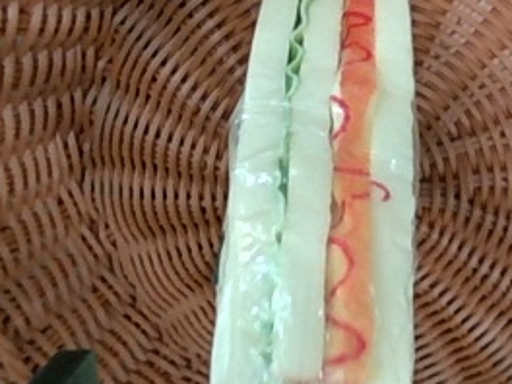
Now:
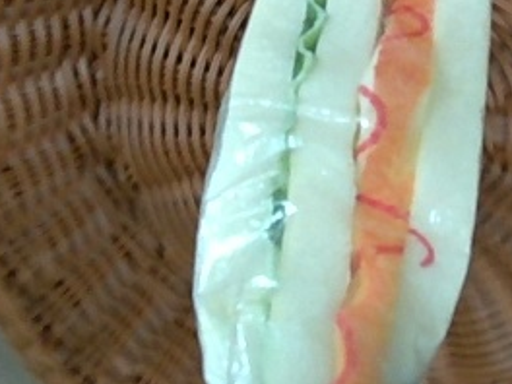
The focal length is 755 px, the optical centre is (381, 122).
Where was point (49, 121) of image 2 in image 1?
[42, 186]
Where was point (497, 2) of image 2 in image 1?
[423, 90]
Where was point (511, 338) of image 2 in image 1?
[438, 372]
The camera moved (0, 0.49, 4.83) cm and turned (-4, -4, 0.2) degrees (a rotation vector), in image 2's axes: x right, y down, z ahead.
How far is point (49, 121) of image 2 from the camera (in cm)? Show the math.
Same point in image 1: (42, 186)
Lens distortion: small
With the camera's turn undone = (42, 186) rotated by (4, 4, -0.2) degrees = (105, 133)
Parallax in x = 105 − 49 = 56 px
Pixels from centre = 105 − 381 = -276 px
Depth = (focal length × move right − pixels from centre × move ahead) ÷ parallax = (755 × 0 − (-276) × 4.83) ÷ 56 = (0 − (-1333.08)) ÷ 56 = 1333.08 ÷ 56 = 23.8 cm
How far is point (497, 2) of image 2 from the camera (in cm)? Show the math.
Same point in image 1: (423, 90)
Lens distortion: small
With the camera's turn undone = (423, 90) rotated by (4, 4, -0.2) degrees = (476, 36)
Parallax in y = 36 − 2 = 34 px
Pixels from centre = 36 − 122 = -86 px
Depth = (focal length × move down − pixels from centre × move ahead) ÷ parallax = (755 × 0.49 − (-86) × 4.83) ÷ 34 = (369.95 − (-415.38)) ÷ 34 = 785.33 ÷ 34 = 23.1 cm
